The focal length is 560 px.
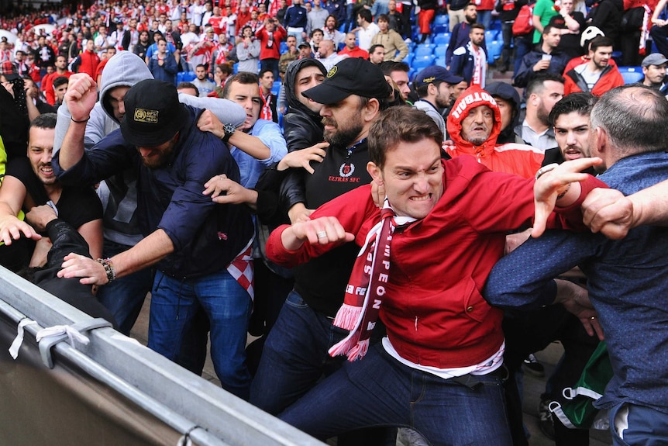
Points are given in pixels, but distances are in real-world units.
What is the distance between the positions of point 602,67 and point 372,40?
18.3 ft

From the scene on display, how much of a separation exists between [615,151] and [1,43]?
74.1 feet

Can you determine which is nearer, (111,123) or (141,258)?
(141,258)

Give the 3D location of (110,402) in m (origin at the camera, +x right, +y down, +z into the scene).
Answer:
(-0.50, 0.40, 1.26)

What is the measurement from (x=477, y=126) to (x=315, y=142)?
98 cm

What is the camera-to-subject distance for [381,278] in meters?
1.87

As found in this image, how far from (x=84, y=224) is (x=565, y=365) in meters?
2.40

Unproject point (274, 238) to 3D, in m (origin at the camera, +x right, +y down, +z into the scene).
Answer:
(-0.23, 0.06, 2.20)

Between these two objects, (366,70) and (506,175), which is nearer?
(506,175)

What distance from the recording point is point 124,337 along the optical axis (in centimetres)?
133

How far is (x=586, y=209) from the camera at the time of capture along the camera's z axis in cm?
151

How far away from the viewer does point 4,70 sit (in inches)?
348

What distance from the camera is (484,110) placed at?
132 inches

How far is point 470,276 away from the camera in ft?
6.23

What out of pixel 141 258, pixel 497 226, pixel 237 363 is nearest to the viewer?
pixel 497 226

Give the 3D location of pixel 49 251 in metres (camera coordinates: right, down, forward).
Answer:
(-1.24, 0.13, 2.47)

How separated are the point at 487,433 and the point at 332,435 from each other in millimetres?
629

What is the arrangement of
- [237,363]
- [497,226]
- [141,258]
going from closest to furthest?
[497,226]
[141,258]
[237,363]

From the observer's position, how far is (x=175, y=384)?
1144 mm

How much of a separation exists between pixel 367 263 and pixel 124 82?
5.76 feet

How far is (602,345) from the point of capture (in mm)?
2166

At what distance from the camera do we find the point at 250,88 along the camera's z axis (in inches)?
145

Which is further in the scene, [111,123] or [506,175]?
[111,123]
